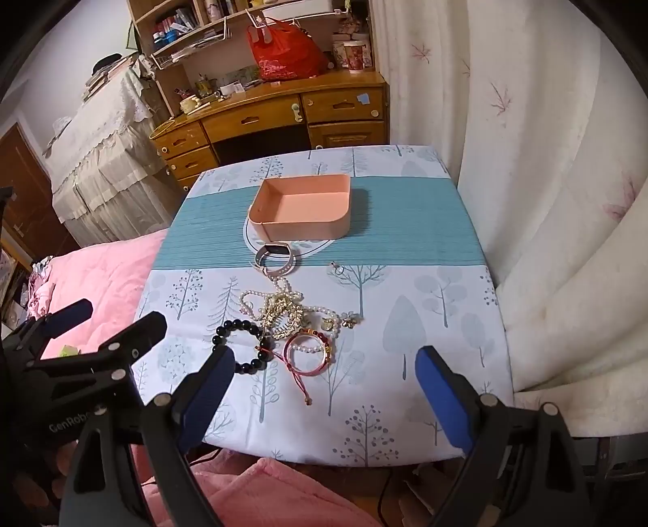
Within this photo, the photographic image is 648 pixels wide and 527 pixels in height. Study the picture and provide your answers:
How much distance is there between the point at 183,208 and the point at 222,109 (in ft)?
2.11

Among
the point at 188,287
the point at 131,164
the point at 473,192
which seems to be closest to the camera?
the point at 473,192

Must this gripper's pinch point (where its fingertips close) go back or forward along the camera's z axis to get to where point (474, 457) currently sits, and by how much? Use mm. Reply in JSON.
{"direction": "back", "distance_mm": 83}

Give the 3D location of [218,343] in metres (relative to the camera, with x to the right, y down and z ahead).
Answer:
(-0.159, 0.095, 0.336)

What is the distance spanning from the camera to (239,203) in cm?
50.9

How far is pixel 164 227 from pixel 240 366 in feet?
4.82

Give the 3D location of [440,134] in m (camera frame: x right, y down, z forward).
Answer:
(0.287, -0.359, 0.492)

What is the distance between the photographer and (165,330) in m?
0.13

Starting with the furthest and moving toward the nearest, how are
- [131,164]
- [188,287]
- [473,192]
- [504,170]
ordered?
[131,164] > [188,287] > [473,192] > [504,170]

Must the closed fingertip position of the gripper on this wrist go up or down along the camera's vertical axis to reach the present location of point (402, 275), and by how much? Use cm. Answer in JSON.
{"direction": "up", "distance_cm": 4.1}

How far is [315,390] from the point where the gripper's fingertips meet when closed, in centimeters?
19.4

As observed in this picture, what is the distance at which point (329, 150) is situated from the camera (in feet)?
1.87

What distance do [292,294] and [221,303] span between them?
0.12 meters

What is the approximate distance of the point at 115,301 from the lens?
602mm

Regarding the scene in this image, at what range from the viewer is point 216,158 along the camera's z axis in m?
1.07

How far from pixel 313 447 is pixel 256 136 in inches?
50.32

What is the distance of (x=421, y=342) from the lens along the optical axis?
0.30 metres

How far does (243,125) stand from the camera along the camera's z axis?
36.12 inches

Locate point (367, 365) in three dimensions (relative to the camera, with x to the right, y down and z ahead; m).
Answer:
(0.053, 0.109, 0.300)

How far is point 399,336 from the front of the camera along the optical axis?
12.29 inches

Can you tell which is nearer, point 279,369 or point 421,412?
point 421,412

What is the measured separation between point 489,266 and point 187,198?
0.71 m

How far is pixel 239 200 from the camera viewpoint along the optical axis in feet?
1.69

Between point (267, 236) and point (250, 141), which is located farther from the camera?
point (250, 141)

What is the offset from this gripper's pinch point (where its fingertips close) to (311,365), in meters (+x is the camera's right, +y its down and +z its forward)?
(-0.019, 0.077, 0.181)

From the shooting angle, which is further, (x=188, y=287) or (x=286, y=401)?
(x=188, y=287)

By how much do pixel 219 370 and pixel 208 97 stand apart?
60.85 inches
